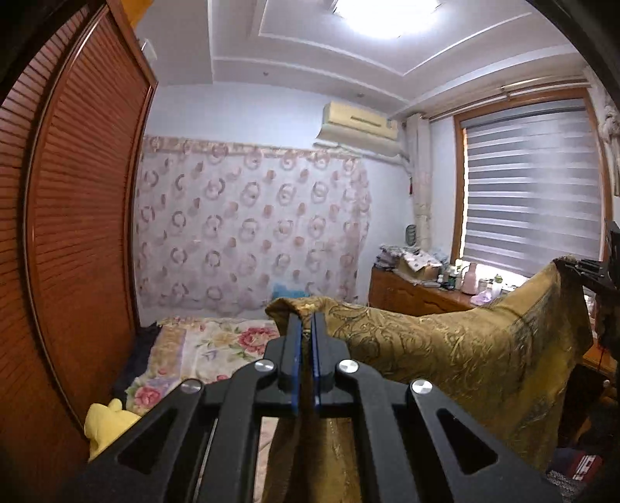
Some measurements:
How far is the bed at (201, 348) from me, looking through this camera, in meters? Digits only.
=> 1.1
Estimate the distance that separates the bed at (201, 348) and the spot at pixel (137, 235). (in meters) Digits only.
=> 1.3
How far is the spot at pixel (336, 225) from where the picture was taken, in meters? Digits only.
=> 2.3
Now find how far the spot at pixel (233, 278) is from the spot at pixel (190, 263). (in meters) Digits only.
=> 0.4
